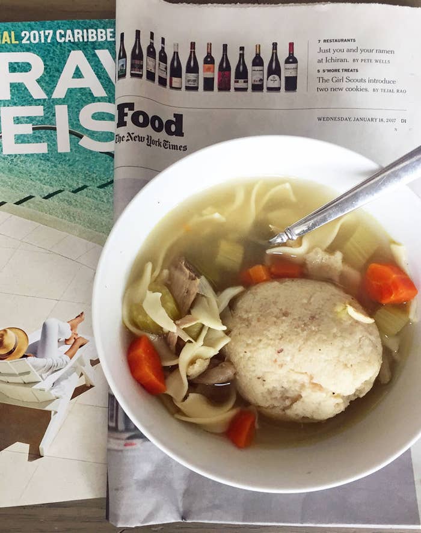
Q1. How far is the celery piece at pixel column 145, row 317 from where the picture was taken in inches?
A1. approx. 14.3 inches

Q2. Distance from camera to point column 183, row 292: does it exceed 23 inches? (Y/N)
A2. N

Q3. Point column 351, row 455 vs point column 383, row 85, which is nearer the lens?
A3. point column 351, row 455

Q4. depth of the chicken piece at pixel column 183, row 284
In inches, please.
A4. approx. 14.6 inches

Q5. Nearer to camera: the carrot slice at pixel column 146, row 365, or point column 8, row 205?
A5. the carrot slice at pixel column 146, row 365

